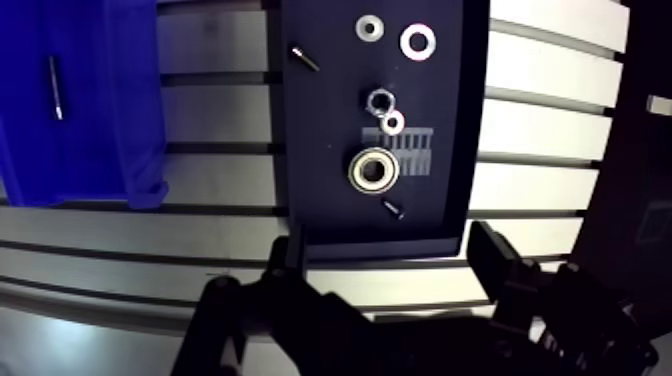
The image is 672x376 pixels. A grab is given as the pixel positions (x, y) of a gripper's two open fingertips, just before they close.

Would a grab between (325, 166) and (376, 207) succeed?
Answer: No

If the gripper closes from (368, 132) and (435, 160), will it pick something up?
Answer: No

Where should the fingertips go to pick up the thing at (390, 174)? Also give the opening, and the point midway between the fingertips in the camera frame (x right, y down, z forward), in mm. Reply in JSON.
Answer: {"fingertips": [[335, 183], [408, 149]], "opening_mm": 56, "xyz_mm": [35, -17, 264]}

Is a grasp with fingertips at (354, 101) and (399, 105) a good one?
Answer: Yes

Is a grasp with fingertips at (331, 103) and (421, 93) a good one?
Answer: Yes

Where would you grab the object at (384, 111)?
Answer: [[354, 121], [399, 80]]

